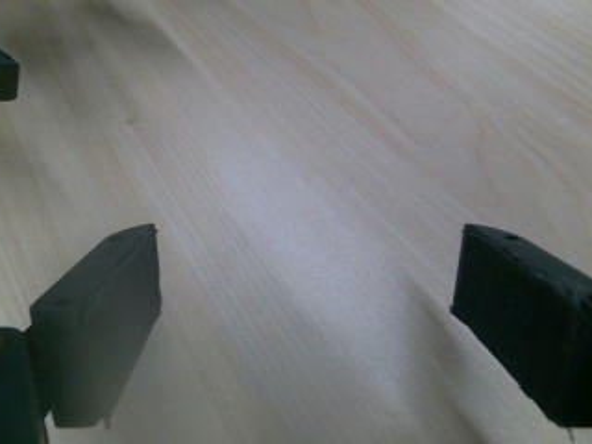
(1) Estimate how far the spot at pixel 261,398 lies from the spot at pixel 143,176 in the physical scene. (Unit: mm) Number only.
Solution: 88
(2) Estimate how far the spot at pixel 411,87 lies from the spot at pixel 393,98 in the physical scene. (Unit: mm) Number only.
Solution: 10
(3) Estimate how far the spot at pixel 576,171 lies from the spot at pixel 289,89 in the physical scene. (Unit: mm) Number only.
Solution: 106
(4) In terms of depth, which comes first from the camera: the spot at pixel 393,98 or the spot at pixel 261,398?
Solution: spot at pixel 261,398
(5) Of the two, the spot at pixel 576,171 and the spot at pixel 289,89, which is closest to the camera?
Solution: spot at pixel 576,171
